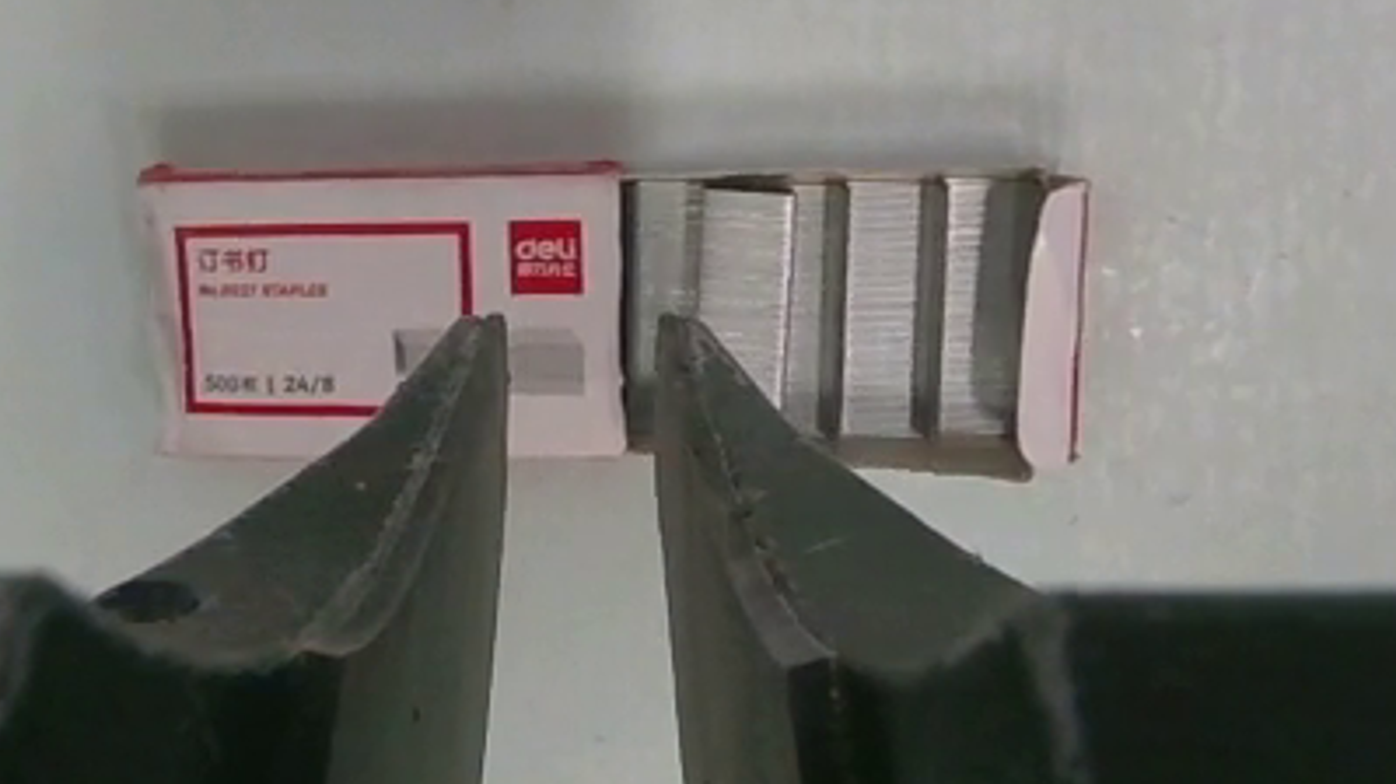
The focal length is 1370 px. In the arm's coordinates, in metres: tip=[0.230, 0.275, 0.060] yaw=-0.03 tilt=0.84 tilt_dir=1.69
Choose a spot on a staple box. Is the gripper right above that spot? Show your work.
Staple box: at (607, 316)
Where the gripper would land: (618, 313)
Error right in the image ≈ -0.001 m
Error up in the image ≈ -0.001 m
Image right, in the arm's axes = (cos(yaw), sin(yaw)) = (cos(-0.03), sin(-0.03)) = (1.000, -0.030)
Image up, in the arm's axes = (-sin(yaw), cos(yaw)) = (0.030, 1.000)
Move = error right × image right + error up × image up = -0.001 × (1.000, -0.030) + (-0.001) × (0.030, 1.000) = (-0.001, -0.001) m
New position = tip + move = (0.230, 0.275) + (-0.001, -0.001) = (0.229, 0.274) m
Length of the move = √((-0.001)² + (-0.001)²) = 0.001 m
Lined up (within 0.02 m)? 0.001 < 0.02, so yes
